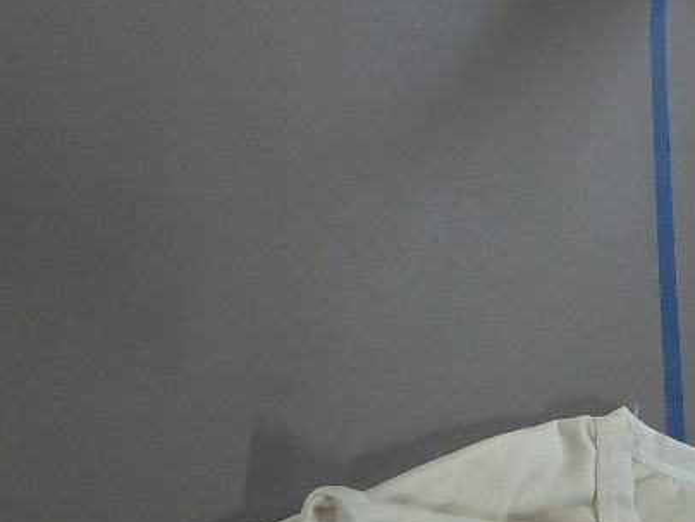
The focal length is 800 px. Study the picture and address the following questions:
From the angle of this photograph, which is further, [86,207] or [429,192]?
[429,192]

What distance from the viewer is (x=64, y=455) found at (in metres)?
0.251

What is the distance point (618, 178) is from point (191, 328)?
212mm

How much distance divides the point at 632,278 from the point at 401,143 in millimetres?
122

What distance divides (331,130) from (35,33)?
0.114m

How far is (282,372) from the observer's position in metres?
0.284

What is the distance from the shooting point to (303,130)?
31.4 cm

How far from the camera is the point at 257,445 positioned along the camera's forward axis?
274 millimetres

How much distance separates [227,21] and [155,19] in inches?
1.11

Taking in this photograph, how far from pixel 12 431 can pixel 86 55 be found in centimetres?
13.2

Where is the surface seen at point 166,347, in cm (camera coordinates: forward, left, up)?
(27.1, 6.1, -2.9)

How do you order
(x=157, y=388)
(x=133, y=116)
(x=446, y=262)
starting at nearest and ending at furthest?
1. (x=157, y=388)
2. (x=133, y=116)
3. (x=446, y=262)

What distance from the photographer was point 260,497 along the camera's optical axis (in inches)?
10.62

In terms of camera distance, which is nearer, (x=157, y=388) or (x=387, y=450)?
(x=157, y=388)

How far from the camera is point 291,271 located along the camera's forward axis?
296 millimetres

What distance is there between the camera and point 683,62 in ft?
1.348

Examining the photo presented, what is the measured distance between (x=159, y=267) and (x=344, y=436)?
0.088 m

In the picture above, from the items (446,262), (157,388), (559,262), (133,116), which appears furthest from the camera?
(559,262)

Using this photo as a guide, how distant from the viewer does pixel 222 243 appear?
11.38 inches

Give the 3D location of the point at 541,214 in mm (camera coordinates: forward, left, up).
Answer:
(347, -85, 20)

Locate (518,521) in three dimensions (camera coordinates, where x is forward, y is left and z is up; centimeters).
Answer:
(30.0, -6.3, -9.6)

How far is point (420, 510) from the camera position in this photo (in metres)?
0.283
